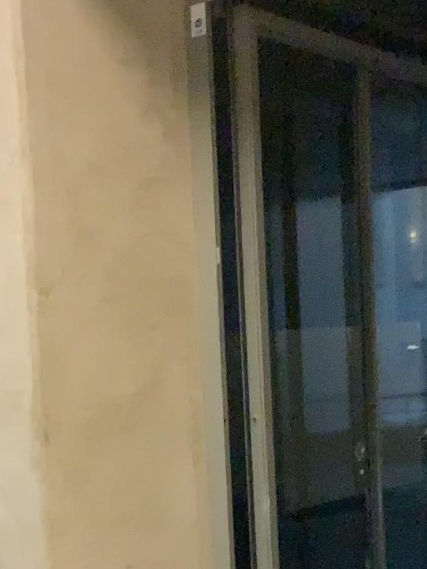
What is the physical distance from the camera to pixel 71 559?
8.77ft

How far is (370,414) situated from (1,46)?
5.95 feet

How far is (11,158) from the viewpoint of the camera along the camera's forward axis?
2.64 metres

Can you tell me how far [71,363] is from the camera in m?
2.72

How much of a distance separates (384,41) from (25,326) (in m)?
1.88

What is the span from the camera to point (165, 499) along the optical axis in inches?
115

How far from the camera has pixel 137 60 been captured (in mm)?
2944

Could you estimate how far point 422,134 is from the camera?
13.4ft

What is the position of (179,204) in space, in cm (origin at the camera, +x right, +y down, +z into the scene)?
(-10, -24, 301)

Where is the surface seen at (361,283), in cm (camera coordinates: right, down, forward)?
(52, 0, 353)

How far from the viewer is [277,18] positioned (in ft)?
10.7

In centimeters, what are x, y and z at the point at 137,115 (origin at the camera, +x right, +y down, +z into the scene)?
(-22, -48, 293)

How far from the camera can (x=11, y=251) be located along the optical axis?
2.63m

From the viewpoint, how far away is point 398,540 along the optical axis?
150 inches
